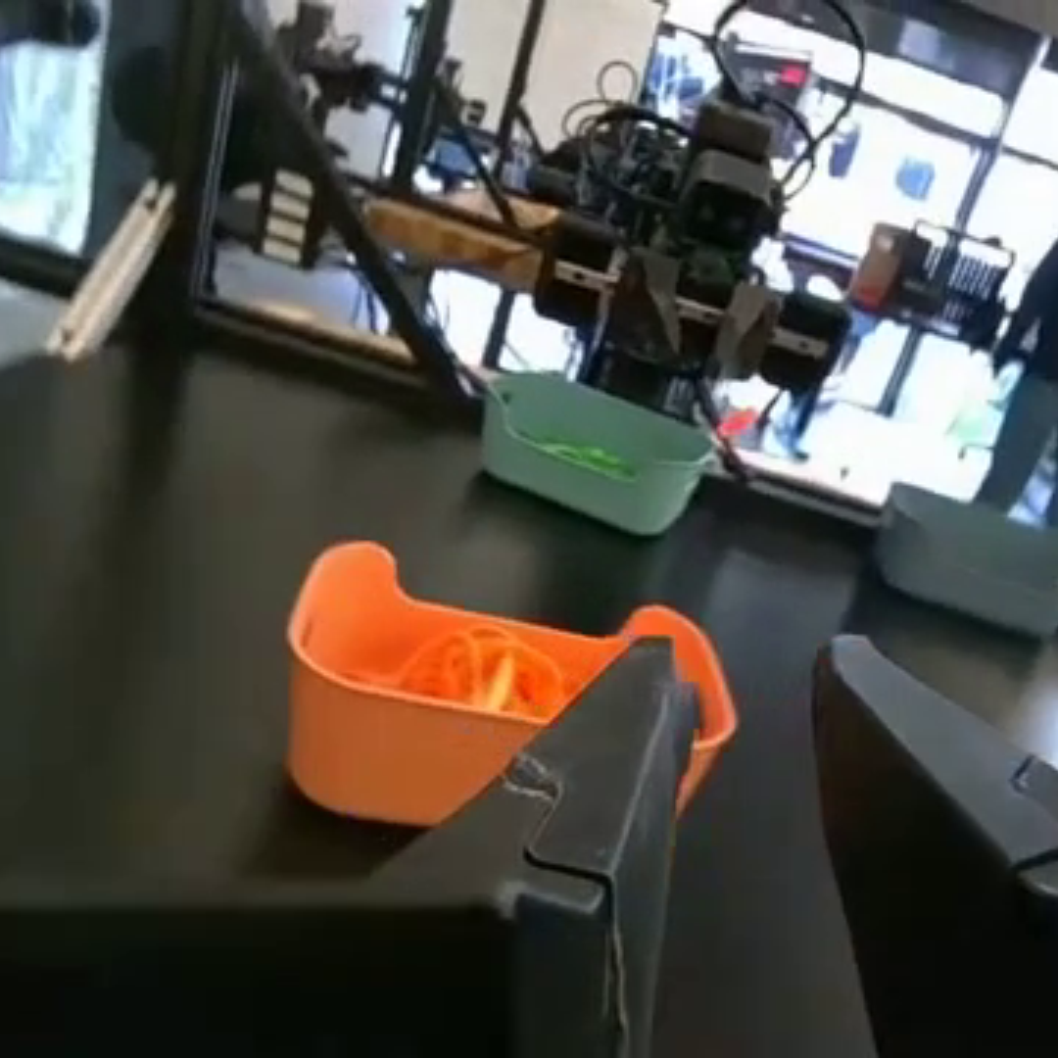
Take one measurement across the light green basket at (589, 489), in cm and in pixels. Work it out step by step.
Physical span ≈ 15.2 cm
Opposite edges: (482, 414), (693, 487)
Span in the image = √((693 - 482)² + (487 - 414)²) = 223 px
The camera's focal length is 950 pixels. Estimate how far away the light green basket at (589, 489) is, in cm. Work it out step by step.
Distance from the camera = focal length · physical span / span in the image = 950 · 15.2 / 223 = 64.8 cm
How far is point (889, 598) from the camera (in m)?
0.673
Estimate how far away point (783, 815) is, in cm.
40.1
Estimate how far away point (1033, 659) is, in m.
0.652
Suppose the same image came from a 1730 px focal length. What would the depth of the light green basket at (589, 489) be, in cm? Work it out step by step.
Distance from the camera = focal length · physical span / span in the image = 1730 · 15.2 / 223 = 117.9 cm
